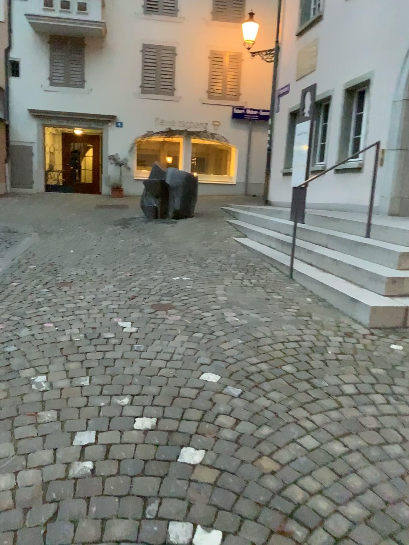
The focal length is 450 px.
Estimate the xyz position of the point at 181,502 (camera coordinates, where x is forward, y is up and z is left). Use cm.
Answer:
(170, -89, 8)

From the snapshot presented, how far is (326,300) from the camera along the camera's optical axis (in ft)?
13.7

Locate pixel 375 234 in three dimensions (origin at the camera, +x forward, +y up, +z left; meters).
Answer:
(4.71, 0.34, -1.78)

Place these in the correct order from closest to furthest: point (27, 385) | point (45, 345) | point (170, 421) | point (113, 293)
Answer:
point (170, 421), point (27, 385), point (45, 345), point (113, 293)

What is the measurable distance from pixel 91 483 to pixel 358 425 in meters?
1.28

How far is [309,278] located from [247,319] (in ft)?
4.22

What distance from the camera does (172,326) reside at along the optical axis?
3.46 meters

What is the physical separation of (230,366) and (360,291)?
1.68 metres

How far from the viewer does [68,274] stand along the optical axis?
4793 millimetres

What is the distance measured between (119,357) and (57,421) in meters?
0.76

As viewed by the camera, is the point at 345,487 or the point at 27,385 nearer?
the point at 345,487

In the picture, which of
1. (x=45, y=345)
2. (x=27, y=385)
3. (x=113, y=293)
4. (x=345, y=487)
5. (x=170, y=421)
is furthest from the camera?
(x=113, y=293)

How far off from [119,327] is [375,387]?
1800mm

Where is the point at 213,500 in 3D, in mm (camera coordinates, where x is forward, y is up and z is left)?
(1718, -889, -36)

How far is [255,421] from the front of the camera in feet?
7.35

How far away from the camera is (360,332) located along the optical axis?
11.3ft

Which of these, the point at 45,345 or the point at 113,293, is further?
the point at 113,293

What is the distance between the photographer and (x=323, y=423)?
2.23m

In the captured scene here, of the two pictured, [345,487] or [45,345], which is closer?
[345,487]

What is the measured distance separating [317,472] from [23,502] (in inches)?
45.6

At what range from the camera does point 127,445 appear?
2.02m

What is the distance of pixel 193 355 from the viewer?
2959 millimetres

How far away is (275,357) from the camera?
9.73 ft
